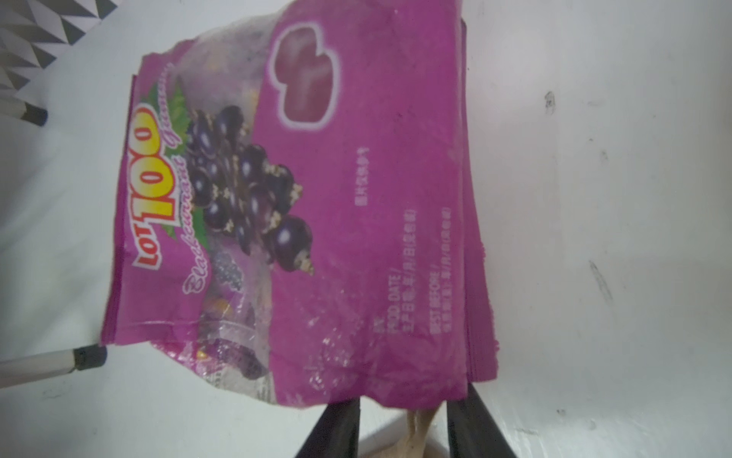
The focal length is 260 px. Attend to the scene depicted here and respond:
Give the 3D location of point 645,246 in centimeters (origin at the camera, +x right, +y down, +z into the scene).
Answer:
(10.6, 0.3, 10.1)

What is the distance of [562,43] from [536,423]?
0.514 ft

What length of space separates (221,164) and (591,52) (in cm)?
16.6

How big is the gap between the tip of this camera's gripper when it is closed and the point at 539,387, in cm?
6.3

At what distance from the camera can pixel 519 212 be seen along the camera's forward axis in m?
0.115

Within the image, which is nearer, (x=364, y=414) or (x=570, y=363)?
(x=570, y=363)

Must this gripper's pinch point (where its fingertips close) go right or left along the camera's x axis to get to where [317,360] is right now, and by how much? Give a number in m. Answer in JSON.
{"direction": "left", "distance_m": 0.022}

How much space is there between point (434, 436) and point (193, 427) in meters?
0.146

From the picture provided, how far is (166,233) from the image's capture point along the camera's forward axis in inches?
4.66

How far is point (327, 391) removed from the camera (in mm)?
70

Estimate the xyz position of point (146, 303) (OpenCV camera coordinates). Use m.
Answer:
(-0.106, 0.028, 0.116)

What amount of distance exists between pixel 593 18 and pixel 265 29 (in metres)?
0.142

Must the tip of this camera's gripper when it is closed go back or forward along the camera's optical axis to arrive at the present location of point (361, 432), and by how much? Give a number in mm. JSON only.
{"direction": "forward", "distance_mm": 30}

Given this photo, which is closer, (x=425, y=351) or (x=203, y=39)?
(x=425, y=351)

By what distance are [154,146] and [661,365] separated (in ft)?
0.749

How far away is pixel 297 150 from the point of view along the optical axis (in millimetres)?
80

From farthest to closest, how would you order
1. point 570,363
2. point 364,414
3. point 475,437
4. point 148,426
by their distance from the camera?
1. point 148,426
2. point 364,414
3. point 570,363
4. point 475,437

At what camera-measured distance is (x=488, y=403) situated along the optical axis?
0.111m

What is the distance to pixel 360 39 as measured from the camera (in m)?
0.077

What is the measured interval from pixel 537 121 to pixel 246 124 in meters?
0.123

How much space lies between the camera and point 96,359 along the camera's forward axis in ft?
0.579

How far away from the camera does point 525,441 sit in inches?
4.18

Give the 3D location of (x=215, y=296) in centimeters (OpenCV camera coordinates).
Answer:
(-7.0, 2.4, 11.0)

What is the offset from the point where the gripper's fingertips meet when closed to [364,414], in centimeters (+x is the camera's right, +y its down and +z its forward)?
(-1.2, 3.0, 3.1)

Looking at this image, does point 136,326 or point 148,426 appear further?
point 148,426

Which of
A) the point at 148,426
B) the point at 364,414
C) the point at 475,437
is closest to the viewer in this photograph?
the point at 475,437

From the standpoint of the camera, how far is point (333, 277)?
0.235 ft
